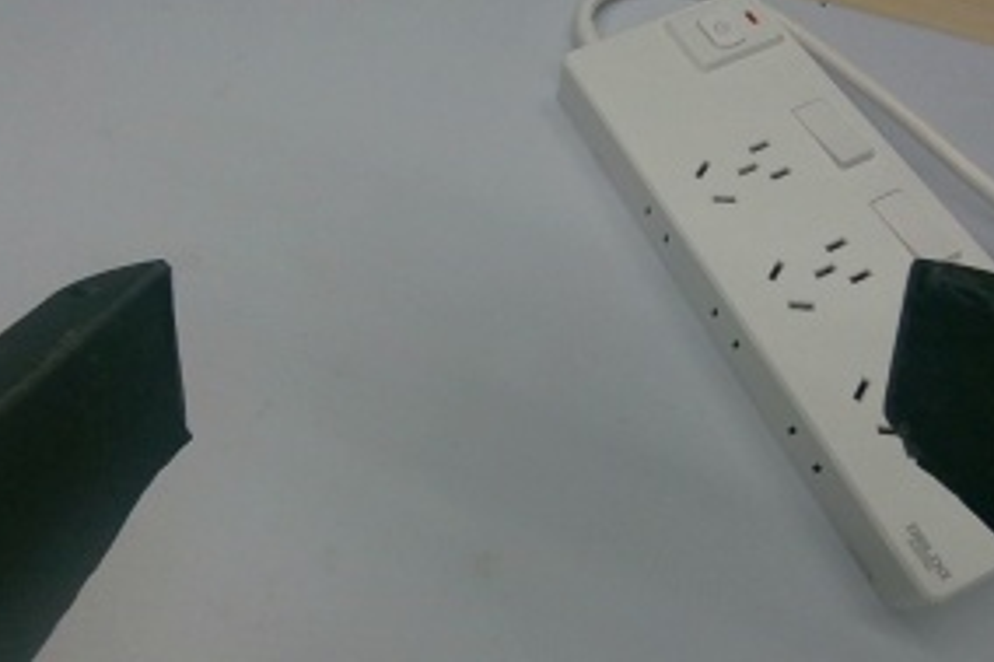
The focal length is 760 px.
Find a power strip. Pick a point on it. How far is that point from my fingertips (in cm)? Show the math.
Where the fingertips would meet: at (520, 285), depth ≈ 11.2 cm
Power strip: at (785, 208), depth ≈ 25.6 cm
Ahead = object depth − fingertip depth = 25.6 − 11.2 = 14.4 cm
Right of the fingertips ≈ 10.1 cm
Down from the fingertips ≈ -1.7 cm
Distance = √(ahead² + right² + down²) = √(14.4² + 10.1² + (-1.7)²) = 17.7 cm
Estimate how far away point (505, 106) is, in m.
0.31
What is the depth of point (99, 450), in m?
0.07
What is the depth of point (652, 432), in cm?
24.7
